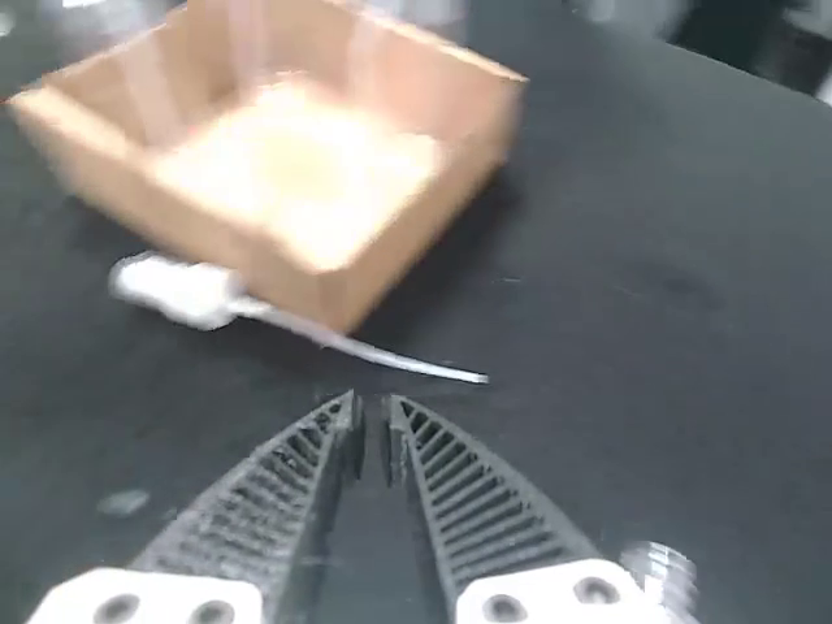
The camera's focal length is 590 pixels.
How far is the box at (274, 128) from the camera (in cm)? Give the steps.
Real size ~ 18.2 cm
Opposite edges: (114, 48), (452, 217)
Size in the image = sqrt((452 - 114)**2 + (217 - 48)**2) = 378 px
Distance = focal length * real size / size in the image = 590 * 18.2 / 378 = 28.4 cm
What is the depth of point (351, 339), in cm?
24.2
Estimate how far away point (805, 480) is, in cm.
22.1
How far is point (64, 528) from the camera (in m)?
0.199
